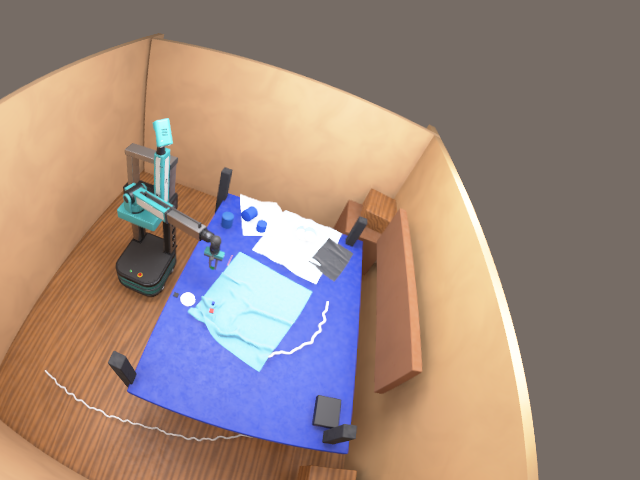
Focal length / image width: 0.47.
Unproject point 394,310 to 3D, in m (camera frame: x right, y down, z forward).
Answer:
(0.506, 0.479, 1.975)

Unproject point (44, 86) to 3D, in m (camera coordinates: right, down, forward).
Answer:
(-1.987, -1.107, 1.326)

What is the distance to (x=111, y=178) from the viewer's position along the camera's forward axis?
2826 mm

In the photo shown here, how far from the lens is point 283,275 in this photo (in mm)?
2289

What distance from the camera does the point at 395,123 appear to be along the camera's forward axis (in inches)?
109.18

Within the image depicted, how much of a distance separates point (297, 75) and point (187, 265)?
6.472 ft

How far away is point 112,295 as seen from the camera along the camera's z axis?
235.0 cm

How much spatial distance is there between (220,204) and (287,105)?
3.863ft

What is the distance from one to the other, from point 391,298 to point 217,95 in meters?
2.566

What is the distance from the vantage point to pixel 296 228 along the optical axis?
8.807ft

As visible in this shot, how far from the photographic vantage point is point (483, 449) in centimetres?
98.6

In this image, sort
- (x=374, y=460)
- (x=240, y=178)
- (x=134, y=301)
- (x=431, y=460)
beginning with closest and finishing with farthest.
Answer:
(x=431, y=460) → (x=374, y=460) → (x=134, y=301) → (x=240, y=178)

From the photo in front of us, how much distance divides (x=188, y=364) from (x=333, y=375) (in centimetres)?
93.2

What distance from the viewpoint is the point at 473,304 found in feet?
4.951

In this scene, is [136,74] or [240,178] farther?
[240,178]

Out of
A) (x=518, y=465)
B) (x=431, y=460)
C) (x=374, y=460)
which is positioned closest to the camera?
(x=518, y=465)

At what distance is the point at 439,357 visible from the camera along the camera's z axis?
1619mm

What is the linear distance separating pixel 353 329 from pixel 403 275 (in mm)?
551

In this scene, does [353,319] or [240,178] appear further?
[240,178]

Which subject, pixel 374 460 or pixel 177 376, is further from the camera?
pixel 374 460

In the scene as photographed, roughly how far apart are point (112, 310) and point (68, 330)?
48.7 centimetres

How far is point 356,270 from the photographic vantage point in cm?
259.5

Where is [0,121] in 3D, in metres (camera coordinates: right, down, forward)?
(-2.064, -0.765, 1.047)
